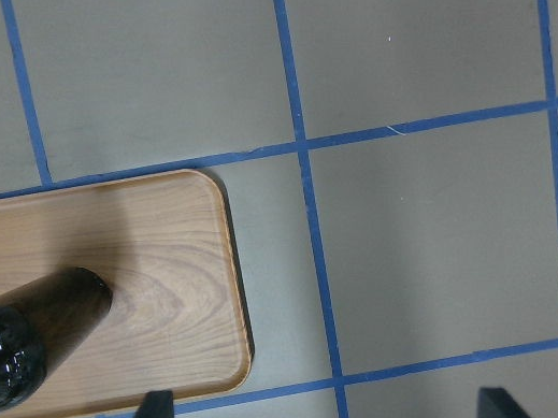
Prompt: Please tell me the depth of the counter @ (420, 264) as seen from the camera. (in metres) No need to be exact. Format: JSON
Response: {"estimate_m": 0.49}

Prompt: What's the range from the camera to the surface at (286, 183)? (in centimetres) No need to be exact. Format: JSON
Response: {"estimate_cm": 48}

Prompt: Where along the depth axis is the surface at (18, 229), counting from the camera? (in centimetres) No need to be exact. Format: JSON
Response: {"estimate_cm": 48}

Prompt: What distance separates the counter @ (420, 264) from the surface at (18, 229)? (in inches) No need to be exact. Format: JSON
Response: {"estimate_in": 15}

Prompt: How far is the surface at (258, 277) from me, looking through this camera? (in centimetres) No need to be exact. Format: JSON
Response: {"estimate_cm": 49}

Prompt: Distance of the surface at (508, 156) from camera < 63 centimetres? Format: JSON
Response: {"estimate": true}

